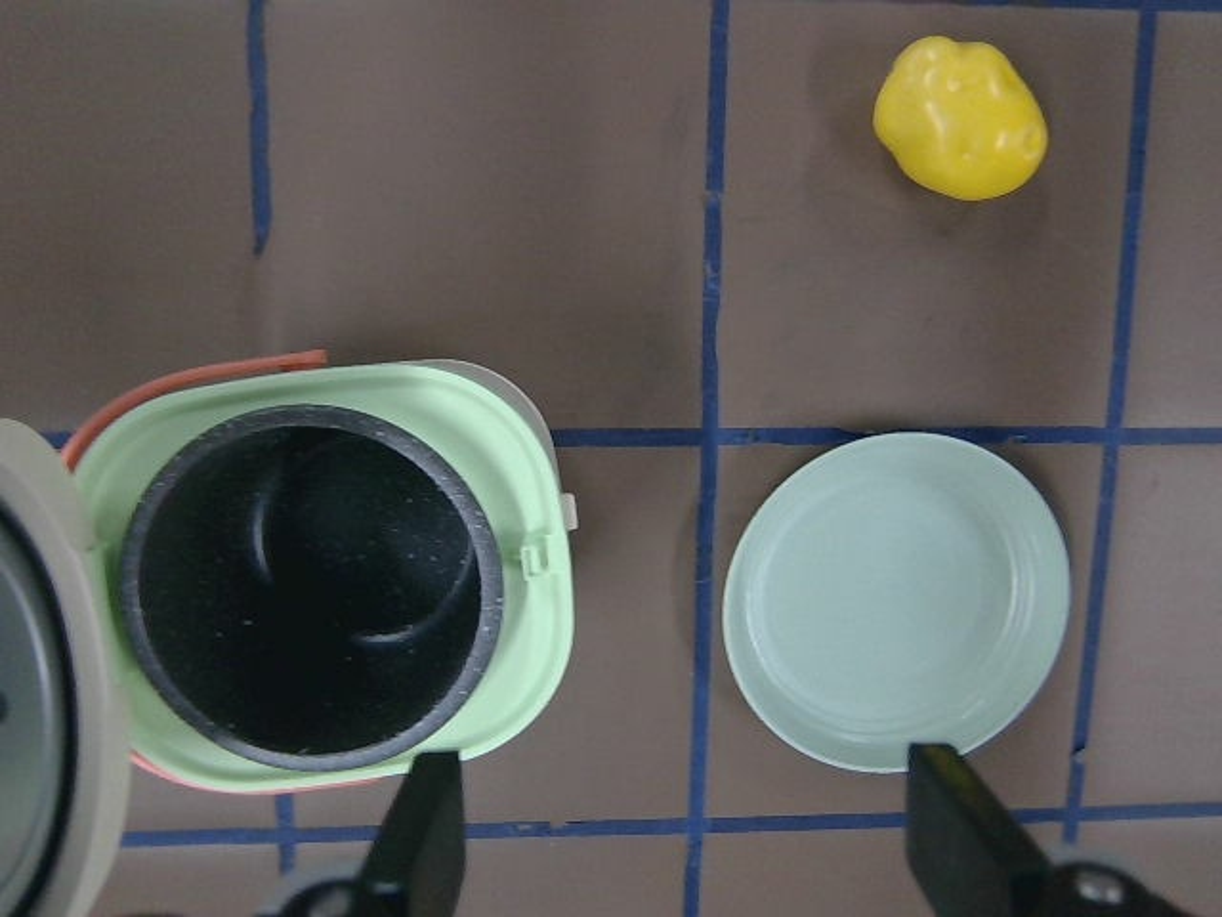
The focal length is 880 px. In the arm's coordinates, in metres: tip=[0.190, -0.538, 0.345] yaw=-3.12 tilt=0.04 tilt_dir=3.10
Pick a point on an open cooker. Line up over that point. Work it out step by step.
Open cooker: at (524, 553)
Going straight down, the gripper lands at: (615, 502)
Error right in the image ≈ -0.040 m
Error up in the image ≈ 0.009 m, after correcting for the viewing angle (in raw pixels, the point is below the landing spot)
Image right, in the arm's axes = (cos(yaw), sin(yaw)) = (cos(-3.12), sin(-3.12)) = (-1.000, -0.022)
Image up, in the arm's axes = (-sin(yaw), cos(yaw)) = (0.022, -1.000)
Move = error right · image right + error up · image up = -0.040 · (-1.000, -0.022) + 0.009 · (0.022, -1.000) = (0.040, -0.008) m
New position = tip + move = (0.190, -0.538) + (0.040, -0.008) = (0.230, -0.546) m
Distance to move = √(0.040² + (-0.008)²) = 0.041 m
Lined up before the move (within 0.02 m)? 0.041 ≥ 0.02, so no
